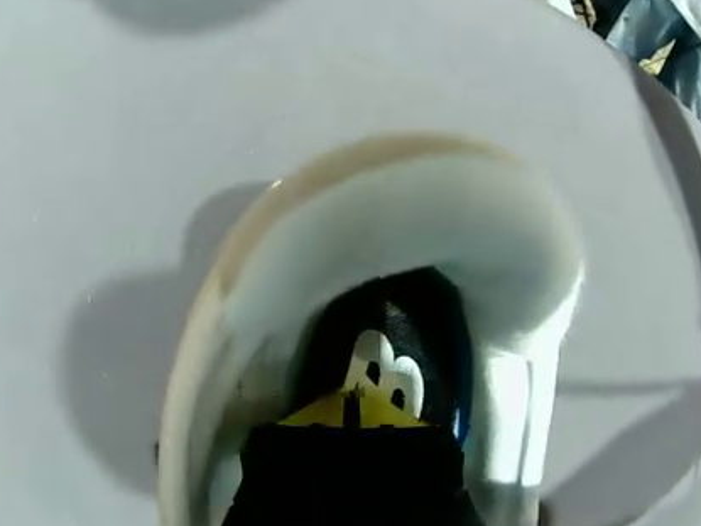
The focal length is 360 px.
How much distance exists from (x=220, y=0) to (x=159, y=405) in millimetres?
209

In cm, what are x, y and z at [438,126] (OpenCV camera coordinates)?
(4.3, -6.8, 16.4)

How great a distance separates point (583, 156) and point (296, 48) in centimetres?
18.0

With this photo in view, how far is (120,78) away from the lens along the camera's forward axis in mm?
138

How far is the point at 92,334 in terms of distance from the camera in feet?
0.41

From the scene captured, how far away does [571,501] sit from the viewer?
0.495 feet

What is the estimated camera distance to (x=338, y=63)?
0.16 m

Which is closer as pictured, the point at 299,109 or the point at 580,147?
the point at 299,109

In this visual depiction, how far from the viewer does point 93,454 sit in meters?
0.12

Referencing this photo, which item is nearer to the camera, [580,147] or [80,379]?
[80,379]

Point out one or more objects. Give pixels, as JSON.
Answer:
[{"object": "dark insole", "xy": [431, 310]}]

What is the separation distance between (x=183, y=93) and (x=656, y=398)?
349 mm

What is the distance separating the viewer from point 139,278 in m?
0.13

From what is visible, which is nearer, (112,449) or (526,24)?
(112,449)

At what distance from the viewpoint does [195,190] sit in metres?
0.14

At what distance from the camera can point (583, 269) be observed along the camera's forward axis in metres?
0.17

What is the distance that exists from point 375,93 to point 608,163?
0.535 ft

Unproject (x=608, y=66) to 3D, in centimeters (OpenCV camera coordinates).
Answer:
(21.5, -16.6, 20.8)
